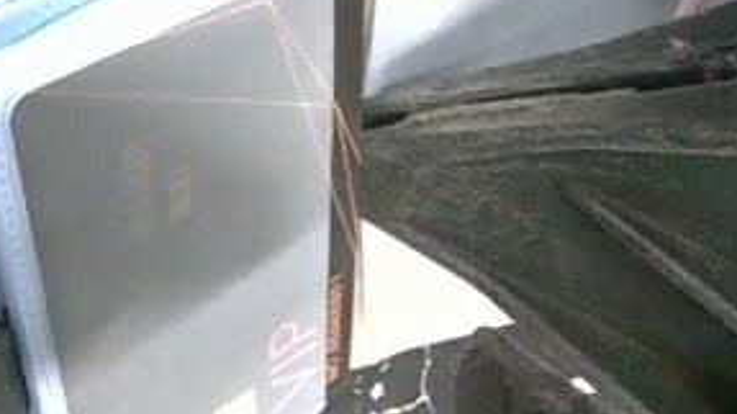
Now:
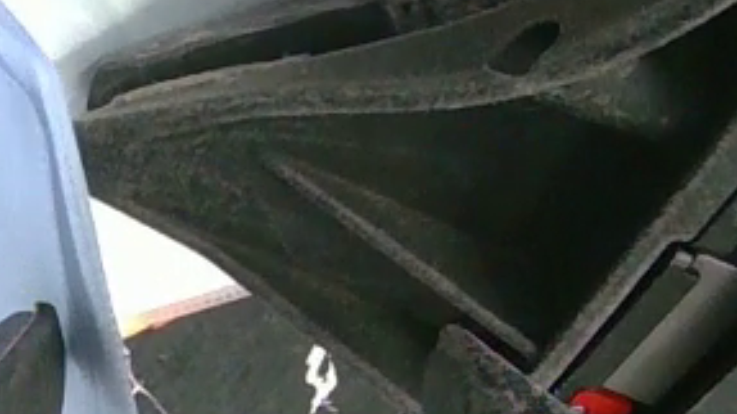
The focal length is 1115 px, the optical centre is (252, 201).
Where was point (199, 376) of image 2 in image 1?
hidden
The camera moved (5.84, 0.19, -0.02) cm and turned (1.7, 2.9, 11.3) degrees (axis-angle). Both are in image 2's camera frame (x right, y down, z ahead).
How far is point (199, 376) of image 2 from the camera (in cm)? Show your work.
In image 1: hidden, so can't triangulate
Estimated depth ≈ 25.6 cm
